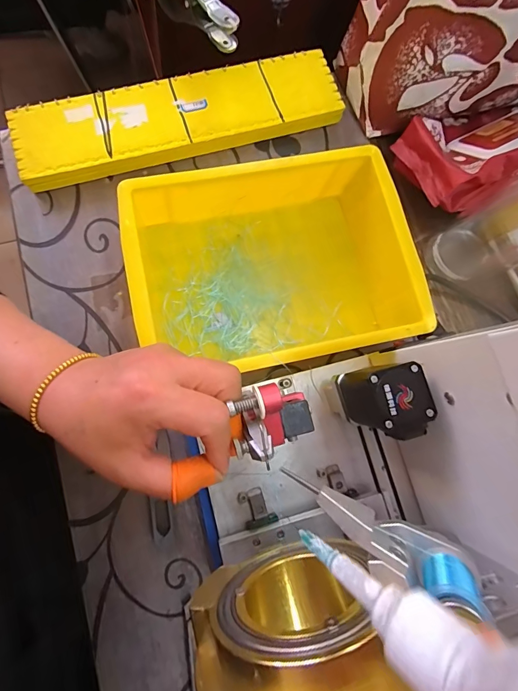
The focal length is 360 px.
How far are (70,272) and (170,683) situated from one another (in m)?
0.366

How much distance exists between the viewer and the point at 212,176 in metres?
0.301

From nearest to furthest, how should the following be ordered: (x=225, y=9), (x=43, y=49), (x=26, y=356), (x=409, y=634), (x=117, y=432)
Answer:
(x=409, y=634)
(x=117, y=432)
(x=26, y=356)
(x=225, y=9)
(x=43, y=49)

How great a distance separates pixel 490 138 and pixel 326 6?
10.34 inches

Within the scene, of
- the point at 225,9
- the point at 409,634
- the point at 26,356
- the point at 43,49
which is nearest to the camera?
the point at 409,634

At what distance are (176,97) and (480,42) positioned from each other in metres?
0.284

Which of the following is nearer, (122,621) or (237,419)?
(237,419)

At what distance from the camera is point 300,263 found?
1.239 feet

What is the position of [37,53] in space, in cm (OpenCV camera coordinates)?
(-80.0, -105.6, 110.9)

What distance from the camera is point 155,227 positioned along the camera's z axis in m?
0.349

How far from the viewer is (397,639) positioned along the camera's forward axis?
0.114 meters

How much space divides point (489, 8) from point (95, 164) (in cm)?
36.3

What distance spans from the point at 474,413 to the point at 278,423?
0.413 ft

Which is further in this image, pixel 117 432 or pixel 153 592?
pixel 153 592

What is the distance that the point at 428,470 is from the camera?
1.061 feet

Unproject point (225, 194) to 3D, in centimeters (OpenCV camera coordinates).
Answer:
(-3.4, -14.7, 33.0)

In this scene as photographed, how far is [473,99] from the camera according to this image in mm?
373

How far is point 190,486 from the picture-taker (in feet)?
0.696

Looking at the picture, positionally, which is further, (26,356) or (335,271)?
(335,271)

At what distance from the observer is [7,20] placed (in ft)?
2.164

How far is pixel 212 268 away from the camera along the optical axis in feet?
1.165

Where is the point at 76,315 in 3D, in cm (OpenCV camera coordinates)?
(-18.1, -3.1, 33.4)
